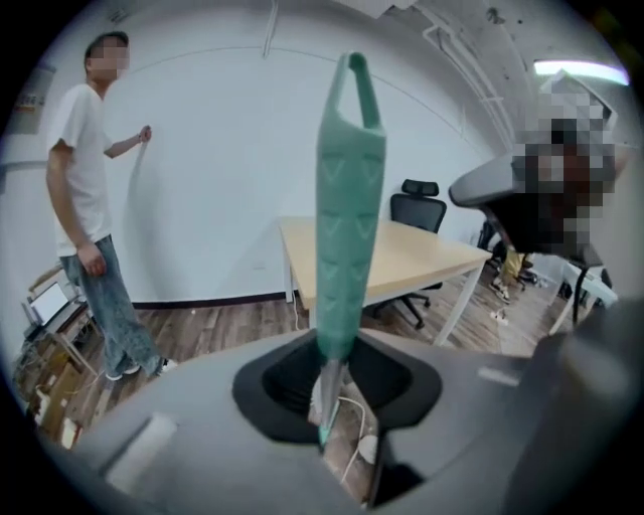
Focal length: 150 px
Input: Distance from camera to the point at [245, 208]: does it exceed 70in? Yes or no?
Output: no
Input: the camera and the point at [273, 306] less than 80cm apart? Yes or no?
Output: no
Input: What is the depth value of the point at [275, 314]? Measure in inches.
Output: The depth is 44.2in.
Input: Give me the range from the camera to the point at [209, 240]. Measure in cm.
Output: Maybe 92.0cm.
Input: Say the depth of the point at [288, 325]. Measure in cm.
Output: Somewhere near 103.6cm.
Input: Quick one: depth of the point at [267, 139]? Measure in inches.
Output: About 32.7in.
